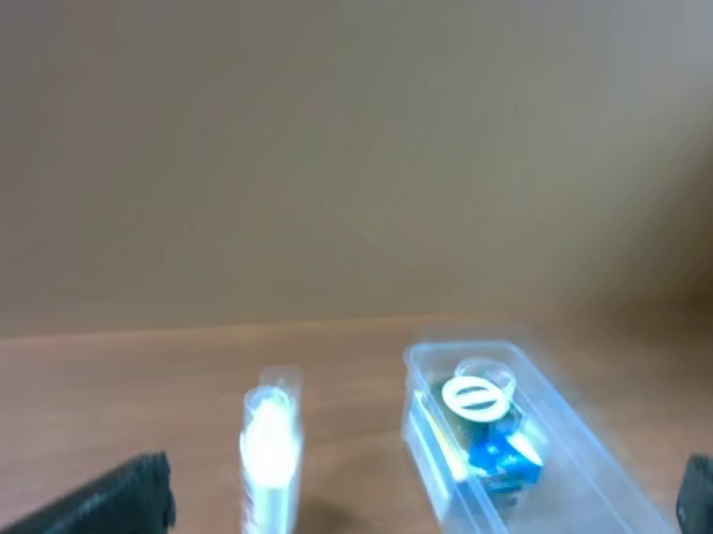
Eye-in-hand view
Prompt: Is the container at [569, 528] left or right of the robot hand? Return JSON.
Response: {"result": "right"}

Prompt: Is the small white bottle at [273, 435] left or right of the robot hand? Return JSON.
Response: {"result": "left"}

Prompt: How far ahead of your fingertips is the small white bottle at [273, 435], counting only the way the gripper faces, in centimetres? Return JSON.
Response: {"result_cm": 21.0}

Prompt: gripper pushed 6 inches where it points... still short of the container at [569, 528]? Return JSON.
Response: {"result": true}

